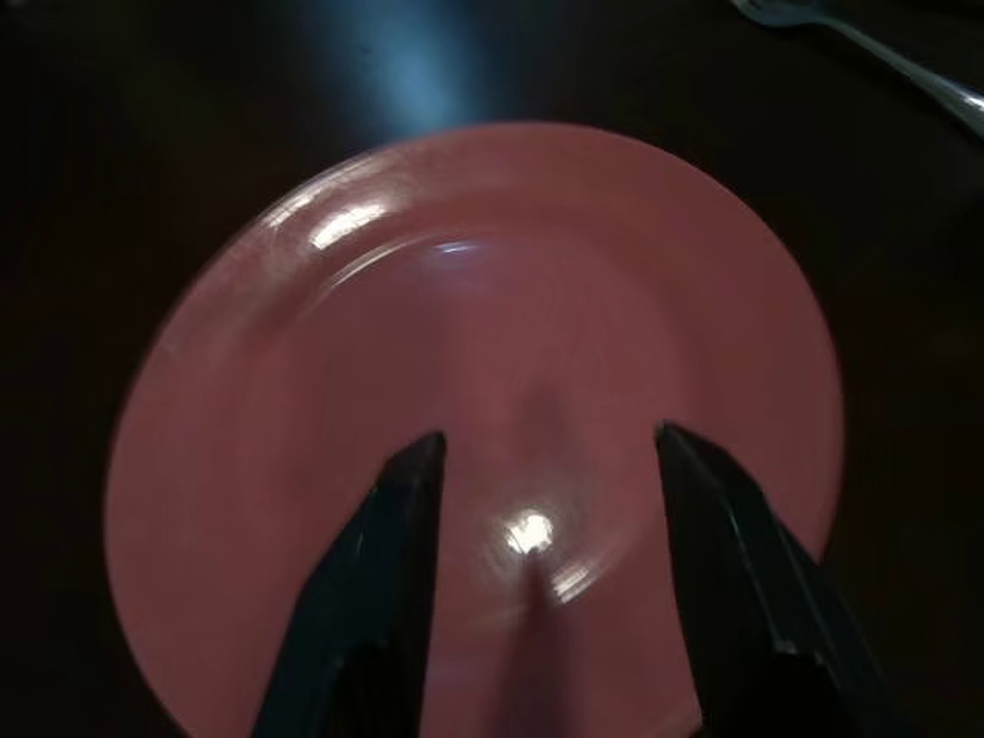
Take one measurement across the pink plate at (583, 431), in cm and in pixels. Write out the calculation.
Real size ≈ 21.9 cm
Opposite edges: (119, 431), (841, 431)
Apparent size = 841 − 119 = 722 px
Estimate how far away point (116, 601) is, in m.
0.177
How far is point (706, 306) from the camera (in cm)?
19.4
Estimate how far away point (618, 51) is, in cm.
28.7
